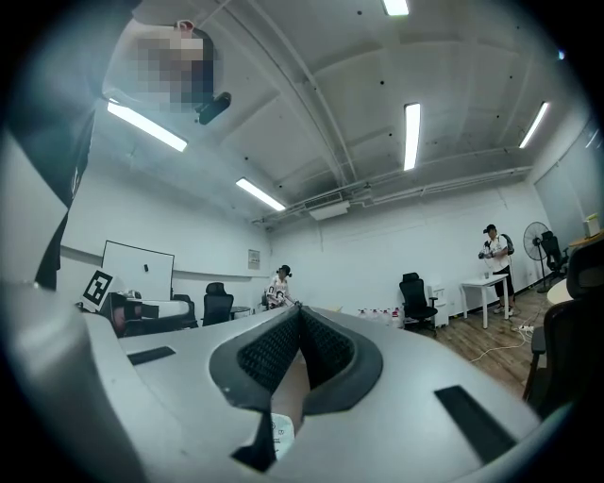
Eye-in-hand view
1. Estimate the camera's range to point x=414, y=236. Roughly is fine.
roughly 2.7 m
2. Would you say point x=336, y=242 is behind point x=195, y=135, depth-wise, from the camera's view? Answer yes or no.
yes
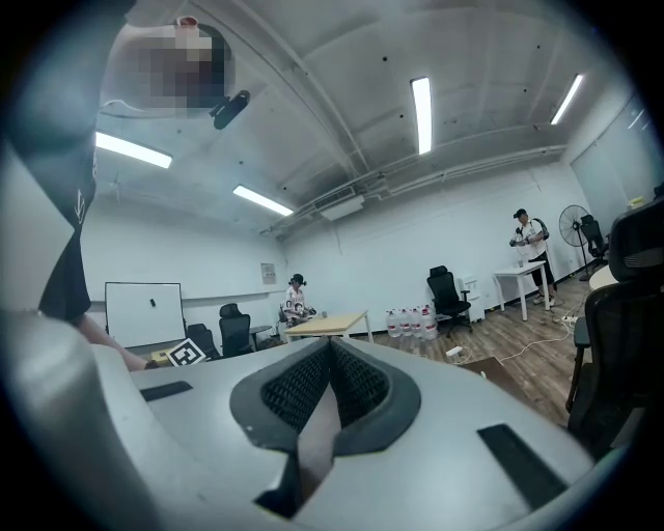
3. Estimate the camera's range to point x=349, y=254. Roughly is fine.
roughly 3.8 m
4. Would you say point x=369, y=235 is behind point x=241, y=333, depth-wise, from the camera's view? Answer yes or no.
yes
